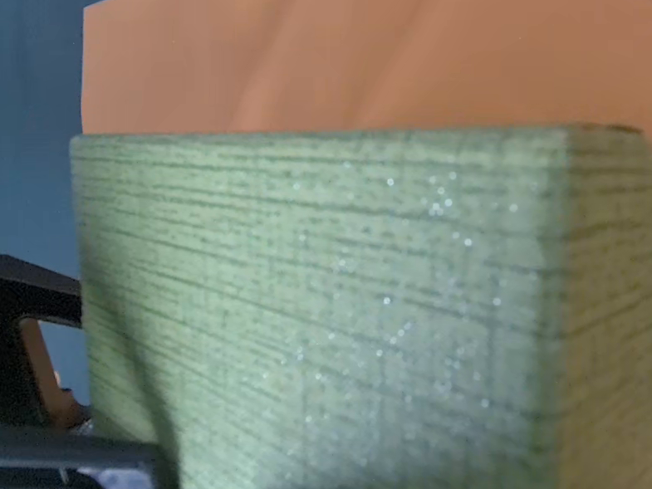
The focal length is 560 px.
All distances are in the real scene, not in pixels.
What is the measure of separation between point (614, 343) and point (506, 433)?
0.02 meters

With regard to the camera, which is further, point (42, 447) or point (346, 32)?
point (346, 32)

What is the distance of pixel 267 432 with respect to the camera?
0.343 feet

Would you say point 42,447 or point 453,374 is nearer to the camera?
point 453,374

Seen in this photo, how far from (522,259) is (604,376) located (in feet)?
0.07

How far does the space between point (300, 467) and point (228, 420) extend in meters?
0.02

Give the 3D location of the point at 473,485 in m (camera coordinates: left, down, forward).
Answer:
(-0.020, 0.029, 0.070)

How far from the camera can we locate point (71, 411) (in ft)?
0.66

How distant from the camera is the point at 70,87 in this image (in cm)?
37.2

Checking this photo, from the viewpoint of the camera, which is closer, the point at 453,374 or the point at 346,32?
the point at 453,374

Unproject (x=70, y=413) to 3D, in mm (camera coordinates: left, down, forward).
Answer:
(79, 51, 200)

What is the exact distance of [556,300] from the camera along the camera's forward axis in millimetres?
60

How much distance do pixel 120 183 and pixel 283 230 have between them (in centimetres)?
6.4

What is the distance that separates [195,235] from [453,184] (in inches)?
2.63

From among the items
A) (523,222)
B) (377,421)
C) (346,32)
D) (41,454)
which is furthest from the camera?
(346,32)

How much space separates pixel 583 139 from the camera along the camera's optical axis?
0.06 meters

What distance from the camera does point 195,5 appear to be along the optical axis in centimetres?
25.5

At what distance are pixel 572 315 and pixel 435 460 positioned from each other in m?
0.03

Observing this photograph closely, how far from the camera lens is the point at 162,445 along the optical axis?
0.448ft

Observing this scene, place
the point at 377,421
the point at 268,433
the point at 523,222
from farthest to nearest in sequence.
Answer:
the point at 268,433 > the point at 377,421 > the point at 523,222

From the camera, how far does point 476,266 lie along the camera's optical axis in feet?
0.22

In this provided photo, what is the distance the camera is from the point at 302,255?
0.307 ft

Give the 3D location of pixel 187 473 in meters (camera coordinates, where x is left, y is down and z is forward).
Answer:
(0.028, 0.046, 0.129)
